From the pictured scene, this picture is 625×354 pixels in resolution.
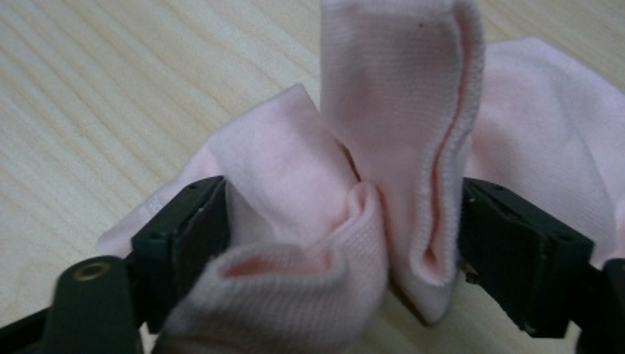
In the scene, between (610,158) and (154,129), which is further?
(154,129)

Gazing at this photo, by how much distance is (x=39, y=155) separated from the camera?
4.58 inches

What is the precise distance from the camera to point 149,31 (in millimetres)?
127

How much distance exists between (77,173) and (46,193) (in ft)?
0.041

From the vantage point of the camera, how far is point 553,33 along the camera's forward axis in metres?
0.124

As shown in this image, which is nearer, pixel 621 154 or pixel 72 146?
pixel 621 154

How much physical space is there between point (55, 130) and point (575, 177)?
0.172 m

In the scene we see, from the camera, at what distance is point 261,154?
0.306 feet

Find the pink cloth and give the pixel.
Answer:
(398,95)

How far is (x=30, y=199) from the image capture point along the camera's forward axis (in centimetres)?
11.3

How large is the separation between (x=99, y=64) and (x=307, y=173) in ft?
0.320

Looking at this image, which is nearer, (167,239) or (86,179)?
(167,239)

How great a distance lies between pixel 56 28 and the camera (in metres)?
0.128

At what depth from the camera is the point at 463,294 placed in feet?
0.345

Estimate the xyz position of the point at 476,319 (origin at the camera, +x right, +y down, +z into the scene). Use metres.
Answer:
(0.054, 0.046, 0.104)

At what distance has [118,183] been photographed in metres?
0.114

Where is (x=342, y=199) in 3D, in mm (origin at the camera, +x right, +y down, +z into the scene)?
(9, 7, 91)

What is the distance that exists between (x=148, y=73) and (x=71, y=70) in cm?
3.0
